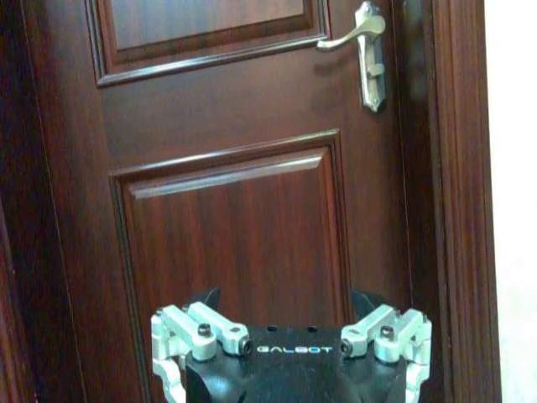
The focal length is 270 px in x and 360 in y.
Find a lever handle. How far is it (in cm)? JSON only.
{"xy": [372, 27], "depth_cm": 46.6}
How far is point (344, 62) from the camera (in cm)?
51.6
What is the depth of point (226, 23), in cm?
51.7
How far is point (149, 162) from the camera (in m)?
0.534
